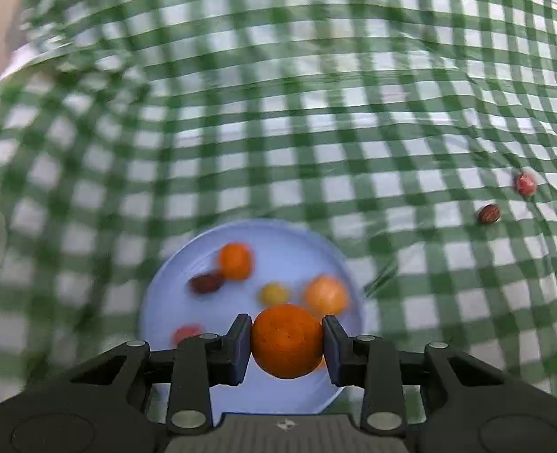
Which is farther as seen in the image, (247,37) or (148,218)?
(247,37)

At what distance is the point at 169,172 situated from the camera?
40.1 cm

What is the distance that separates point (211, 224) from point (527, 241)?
378 millimetres

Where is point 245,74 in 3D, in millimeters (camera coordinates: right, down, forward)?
(-50, -228, 463)

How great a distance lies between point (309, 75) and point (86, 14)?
1.236 ft

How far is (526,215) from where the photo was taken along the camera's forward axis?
34.1 centimetres

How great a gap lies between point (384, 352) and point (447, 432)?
40mm

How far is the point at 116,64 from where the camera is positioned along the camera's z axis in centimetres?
38.0

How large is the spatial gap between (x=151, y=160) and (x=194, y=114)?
10.4 centimetres

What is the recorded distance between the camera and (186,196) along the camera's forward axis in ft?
1.252

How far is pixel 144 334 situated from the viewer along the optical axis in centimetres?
26.5

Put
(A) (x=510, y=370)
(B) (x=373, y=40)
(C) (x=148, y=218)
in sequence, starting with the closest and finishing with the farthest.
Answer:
(A) (x=510, y=370)
(C) (x=148, y=218)
(B) (x=373, y=40)

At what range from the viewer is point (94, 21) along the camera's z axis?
39.2 centimetres

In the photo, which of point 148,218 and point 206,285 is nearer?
point 206,285

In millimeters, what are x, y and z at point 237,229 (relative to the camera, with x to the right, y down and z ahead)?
(-41, 3, 329)

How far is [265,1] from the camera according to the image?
412 millimetres

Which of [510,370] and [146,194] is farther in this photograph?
[146,194]

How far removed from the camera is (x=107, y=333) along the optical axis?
0.275 meters

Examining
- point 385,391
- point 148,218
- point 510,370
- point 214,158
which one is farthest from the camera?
point 214,158

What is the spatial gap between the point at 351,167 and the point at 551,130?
1.305ft

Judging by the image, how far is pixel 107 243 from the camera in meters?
0.318

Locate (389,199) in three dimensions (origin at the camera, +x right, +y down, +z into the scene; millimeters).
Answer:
(127, -32, 367)

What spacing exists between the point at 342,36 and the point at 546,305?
1.507 feet
